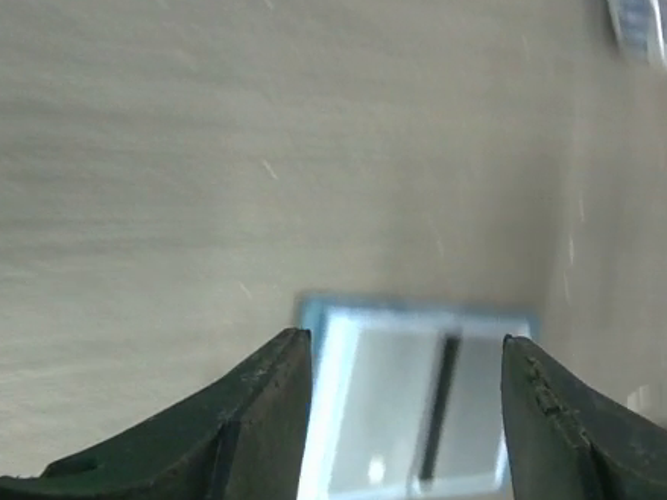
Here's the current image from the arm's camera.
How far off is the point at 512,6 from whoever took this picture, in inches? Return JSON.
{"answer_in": 13.3}
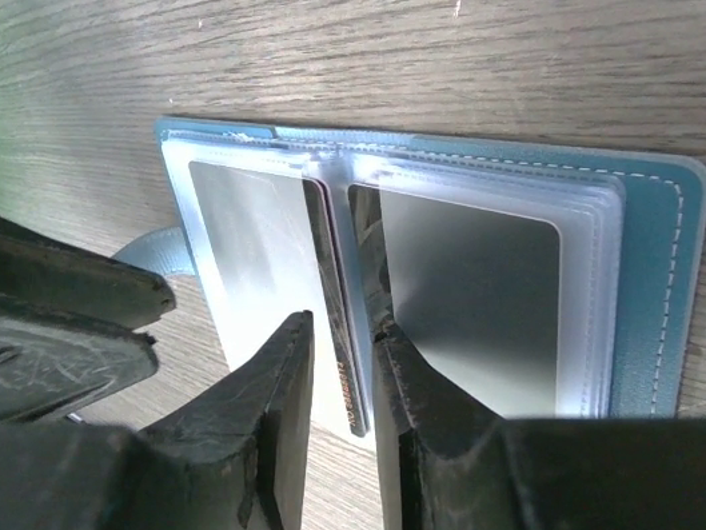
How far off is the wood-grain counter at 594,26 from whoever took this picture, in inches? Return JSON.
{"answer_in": 3.8}
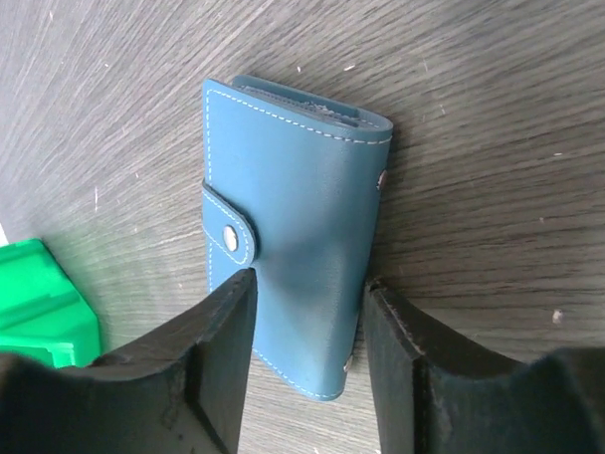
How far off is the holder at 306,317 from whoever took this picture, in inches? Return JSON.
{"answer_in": 5.7}
